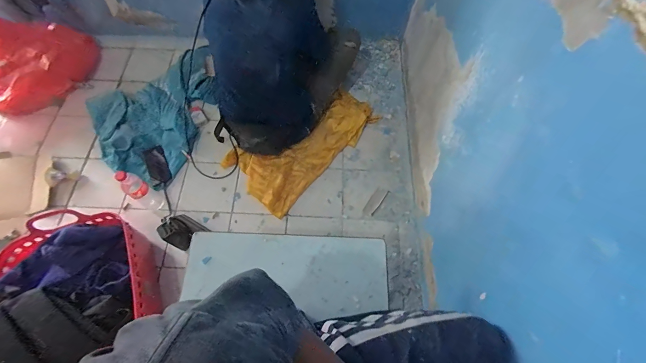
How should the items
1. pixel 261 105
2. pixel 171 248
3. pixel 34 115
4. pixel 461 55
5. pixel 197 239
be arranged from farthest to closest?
pixel 34 115
pixel 261 105
pixel 171 248
pixel 461 55
pixel 197 239

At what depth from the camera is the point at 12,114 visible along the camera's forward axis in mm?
1226

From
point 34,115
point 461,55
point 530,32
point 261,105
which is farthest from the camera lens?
point 34,115

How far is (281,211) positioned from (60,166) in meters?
0.911

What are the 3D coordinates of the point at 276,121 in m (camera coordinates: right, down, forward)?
(-0.182, -0.236, 1.183)

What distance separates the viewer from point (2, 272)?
86.2cm

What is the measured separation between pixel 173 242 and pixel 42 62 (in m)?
0.996

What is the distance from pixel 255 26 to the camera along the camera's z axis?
1.012 meters

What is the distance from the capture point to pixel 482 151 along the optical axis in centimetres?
69.9

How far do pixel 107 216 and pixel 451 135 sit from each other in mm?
1035

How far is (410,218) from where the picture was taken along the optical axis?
109.1cm

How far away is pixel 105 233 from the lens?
2.998 ft

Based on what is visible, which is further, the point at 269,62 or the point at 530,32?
the point at 269,62

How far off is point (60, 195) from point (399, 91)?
140.4 cm

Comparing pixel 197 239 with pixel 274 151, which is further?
pixel 274 151

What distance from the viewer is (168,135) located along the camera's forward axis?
121.0 centimetres

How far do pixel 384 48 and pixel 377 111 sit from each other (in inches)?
13.36

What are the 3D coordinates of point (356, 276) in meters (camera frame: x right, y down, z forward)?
(0.074, 0.211, 0.673)

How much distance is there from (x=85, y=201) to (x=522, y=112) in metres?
1.437

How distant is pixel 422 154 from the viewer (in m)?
1.065

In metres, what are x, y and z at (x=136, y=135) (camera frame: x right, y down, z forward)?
(-0.738, -0.183, 1.198)

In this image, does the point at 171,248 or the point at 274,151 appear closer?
the point at 171,248

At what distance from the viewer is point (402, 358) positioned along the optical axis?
51.1 centimetres
